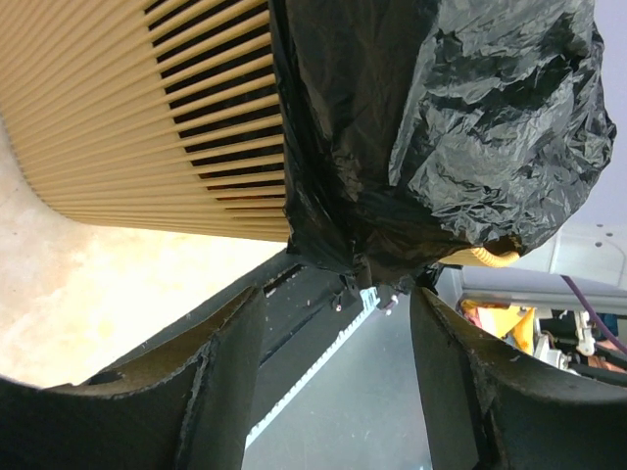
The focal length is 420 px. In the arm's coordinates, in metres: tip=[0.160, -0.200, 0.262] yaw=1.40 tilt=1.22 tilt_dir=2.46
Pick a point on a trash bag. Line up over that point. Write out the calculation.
Trash bag: pixel (449, 127)
Where the gripper would land: (55, 279)
Offset right in the picture ≈ -0.020 m, ignoring height (the point only appears right of the landing spot because of the viewpoint)
Offset up in the picture ≈ 0.042 m
Picture right, in the arm's axes = (cos(yaw), sin(yaw)) = (cos(1.40), sin(1.40)) = (0.170, 0.985)
Picture up, in the arm's axes = (-sin(yaw), cos(yaw)) = (-0.985, 0.170)
Move = offset right * picture right + offset up * picture up = -0.020 * (0.170, 0.985) + 0.042 * (-0.985, 0.170) = (-0.045, -0.013) m
Goal = tip + move = (0.160, -0.200) + (-0.045, -0.013) = (0.115, -0.213) m
Length of the move = sqrt((-0.045)^2 + (-0.013)^2) = 0.047 m
Lined up already (within 0.02 m)? 0.047 >= 0.02, so no
